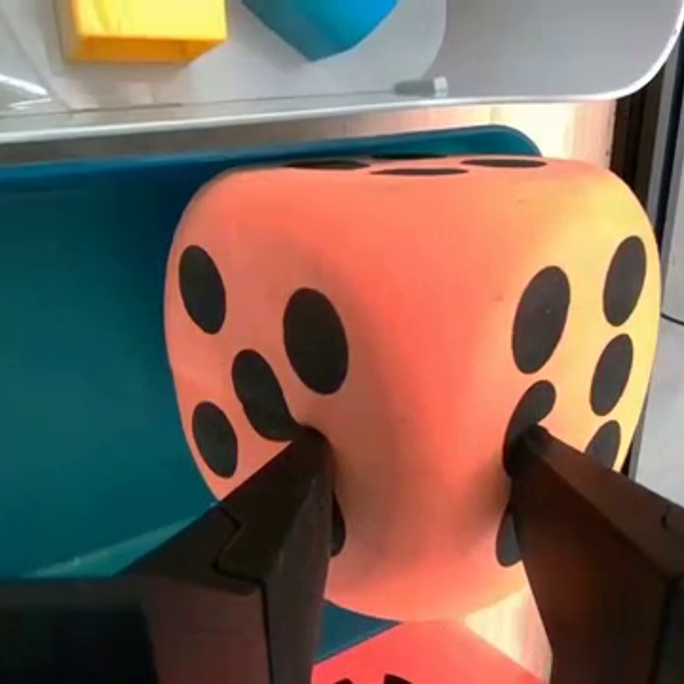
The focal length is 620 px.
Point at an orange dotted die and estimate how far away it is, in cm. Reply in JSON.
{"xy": [413, 301], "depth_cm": 8.5}
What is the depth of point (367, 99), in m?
0.172
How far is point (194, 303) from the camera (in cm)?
11.8
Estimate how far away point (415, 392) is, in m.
0.086
